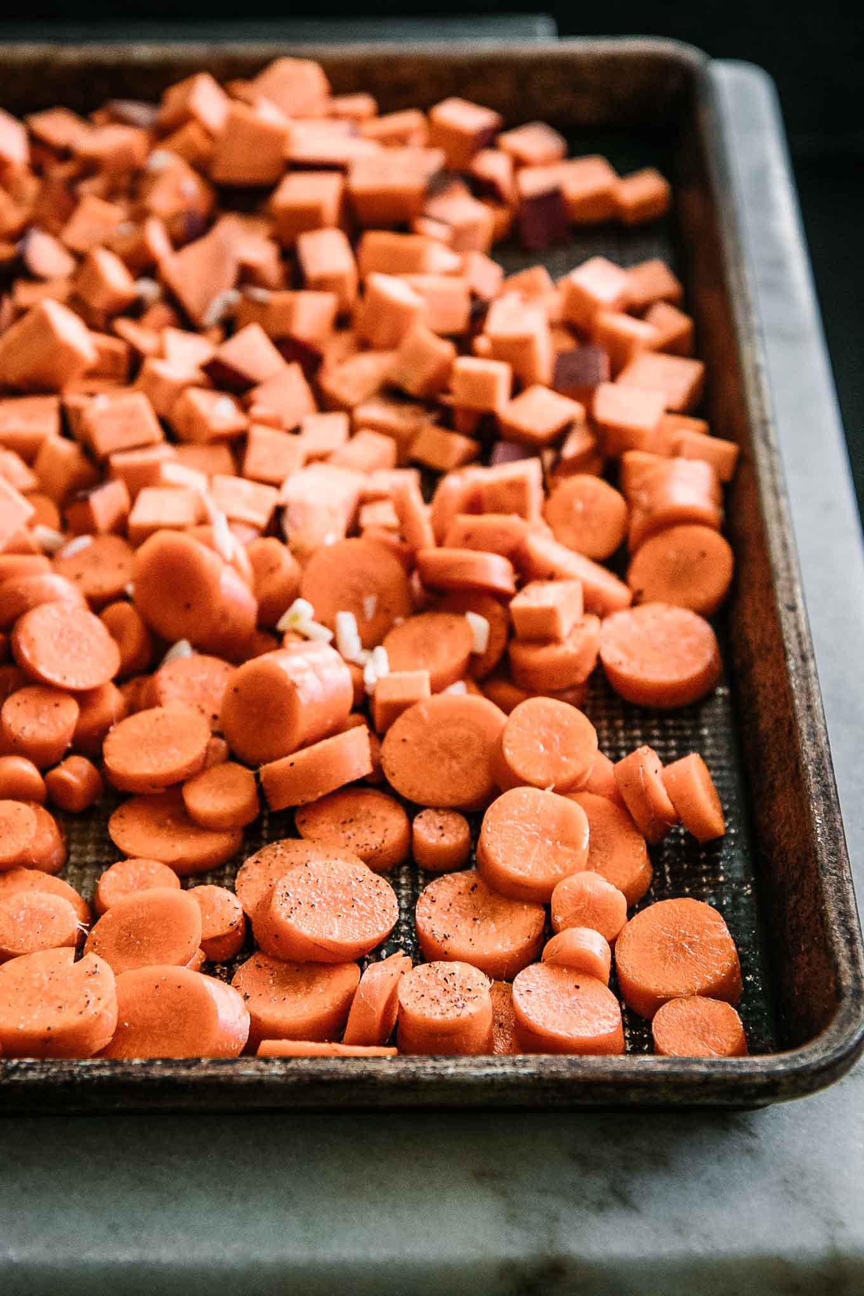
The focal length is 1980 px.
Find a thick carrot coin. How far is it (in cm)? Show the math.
Location: (326, 911)
Edge pixels: (255, 929), (395, 894)
Span in the image = √((395 - 255)² + (929 - 894)²) = 144 px
Actual span ≈ 3.7 cm
Depth = focal length · actual span / span in the image = 1980 · 3.7 / 144 = 50.9 cm
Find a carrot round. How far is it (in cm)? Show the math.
Location: (176, 1015)
Edge pixels: (118, 1011), (248, 1020)
Span in the image = √((248 - 118)² + (1020 - 1011)²) = 130 px
Actual span ≈ 3.1 cm
Depth = focal length · actual span / span in the image = 1980 · 3.1 / 130 = 47.2 cm
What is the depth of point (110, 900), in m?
0.52
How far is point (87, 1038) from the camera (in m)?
0.47
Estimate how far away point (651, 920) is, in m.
0.51
